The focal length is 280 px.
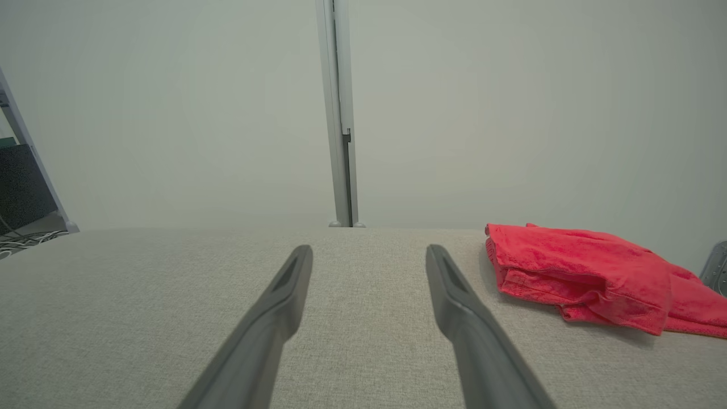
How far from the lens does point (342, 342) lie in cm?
24.3

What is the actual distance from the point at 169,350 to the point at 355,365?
0.544 ft

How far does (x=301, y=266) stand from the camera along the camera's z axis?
0.093 meters

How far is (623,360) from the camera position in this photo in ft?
0.715

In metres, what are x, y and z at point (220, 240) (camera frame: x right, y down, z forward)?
(-0.229, 0.019, 0.450)

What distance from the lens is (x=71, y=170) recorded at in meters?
0.864

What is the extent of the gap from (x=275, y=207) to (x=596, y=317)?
781mm

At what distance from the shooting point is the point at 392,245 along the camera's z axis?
417mm

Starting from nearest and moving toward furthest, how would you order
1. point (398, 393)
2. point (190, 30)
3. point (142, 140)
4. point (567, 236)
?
point (398, 393), point (567, 236), point (190, 30), point (142, 140)

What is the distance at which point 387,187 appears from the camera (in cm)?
77.1

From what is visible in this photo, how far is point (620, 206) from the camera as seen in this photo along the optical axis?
69.9 centimetres

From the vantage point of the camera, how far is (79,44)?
2.299 ft

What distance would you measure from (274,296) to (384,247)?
0.329 metres

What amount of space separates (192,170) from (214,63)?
30.5 centimetres

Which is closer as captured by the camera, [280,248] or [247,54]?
[280,248]

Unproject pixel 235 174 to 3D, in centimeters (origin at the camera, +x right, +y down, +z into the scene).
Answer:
(-37.3, -16.0, 81.6)

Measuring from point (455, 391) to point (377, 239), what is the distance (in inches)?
10.16

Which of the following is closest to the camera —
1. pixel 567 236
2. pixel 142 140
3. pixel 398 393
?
pixel 398 393

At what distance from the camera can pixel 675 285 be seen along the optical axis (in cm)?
27.0

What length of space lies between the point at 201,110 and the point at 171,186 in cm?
26.8

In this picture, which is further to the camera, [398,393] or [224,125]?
[224,125]

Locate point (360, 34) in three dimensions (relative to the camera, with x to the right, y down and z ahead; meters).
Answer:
(-0.004, -0.441, 0.627)
